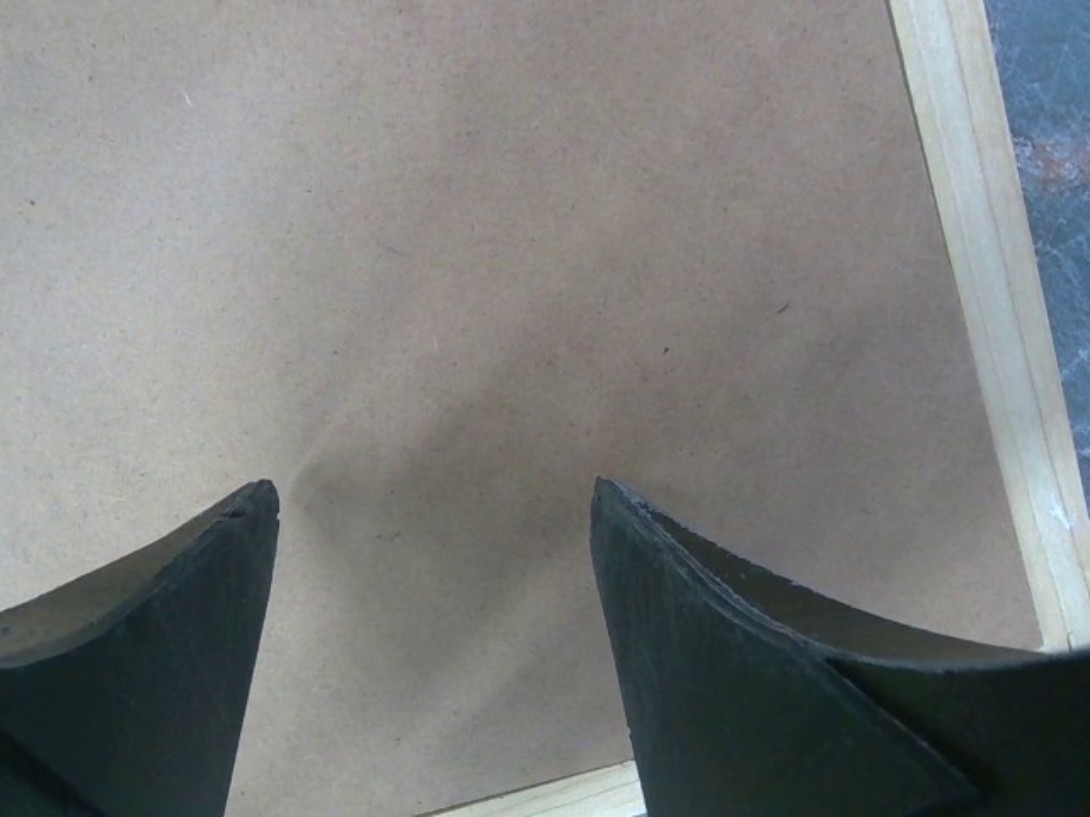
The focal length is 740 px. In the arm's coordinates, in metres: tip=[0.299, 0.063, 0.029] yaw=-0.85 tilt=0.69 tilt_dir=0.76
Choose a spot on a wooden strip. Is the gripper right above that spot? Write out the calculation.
Wooden strip: at (944, 43)
Spot straight below the gripper: (434, 477)
Error right in the image ≈ 0.098 m
Error up in the image ≈ 0.088 m
Image right, in the arm's axes = (cos(yaw), sin(yaw)) = (cos(-0.85), sin(-0.85)) = (0.660, -0.751)
Image up, in the arm's axes = (-sin(yaw), cos(yaw)) = (0.751, 0.660)
Move = error right × image right + error up × image up = 0.098 × (0.660, -0.751) + 0.088 × (0.751, 0.660) = (0.131, -0.016) m
New position = tip + move = (0.299, 0.063) + (0.131, -0.016) = (0.430, 0.047) m
Length of the move = √(0.131² + (-0.016)²) = 0.132 m
Lined up (within 0.02 m)? 0.132 ≥ 0.02, so no
